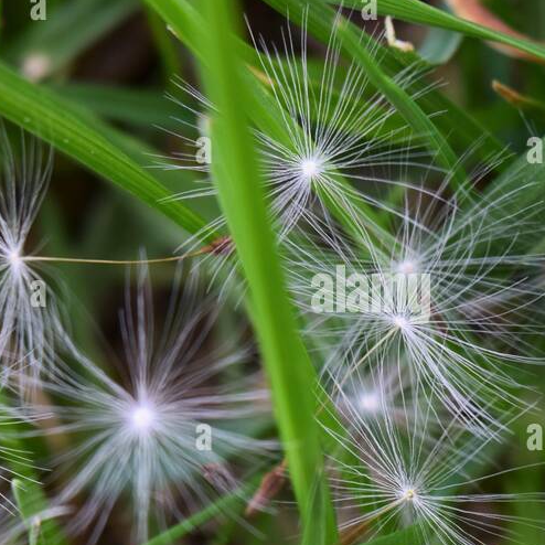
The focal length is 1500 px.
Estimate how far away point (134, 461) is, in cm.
8.6
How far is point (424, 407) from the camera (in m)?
0.081
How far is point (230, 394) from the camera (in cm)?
8.6
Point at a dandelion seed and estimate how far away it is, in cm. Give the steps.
Pixel: (155, 415)
Endpoints: (94, 524), (209, 311)
Apparent span = √((209 - 94)² + (524 - 311)²) = 242 px
True span ≈ 1.4 cm
Distance from the camera = focal length · true span / apparent span = 1500 · 1.4 / 242 = 8.7 cm
